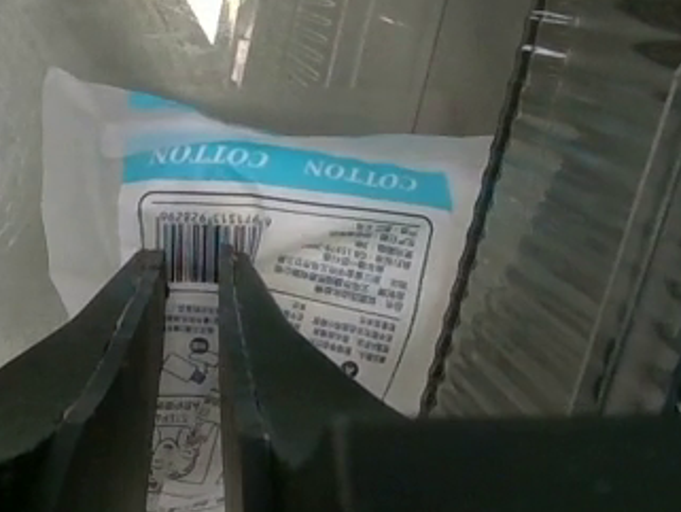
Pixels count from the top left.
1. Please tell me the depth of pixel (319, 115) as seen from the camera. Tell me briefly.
Estimated at 186 millimeters.
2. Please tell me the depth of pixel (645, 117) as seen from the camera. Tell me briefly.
Estimated at 104 millimeters.
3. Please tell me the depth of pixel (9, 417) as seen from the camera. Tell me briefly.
Estimated at 74 millimeters.
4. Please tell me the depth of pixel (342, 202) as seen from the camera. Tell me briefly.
Estimated at 150 millimeters.
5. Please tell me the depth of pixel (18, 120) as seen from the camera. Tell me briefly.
Estimated at 165 millimeters.
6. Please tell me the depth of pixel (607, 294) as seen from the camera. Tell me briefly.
Estimated at 108 millimeters.
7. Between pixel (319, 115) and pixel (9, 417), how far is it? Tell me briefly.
The distance is about 123 millimeters.
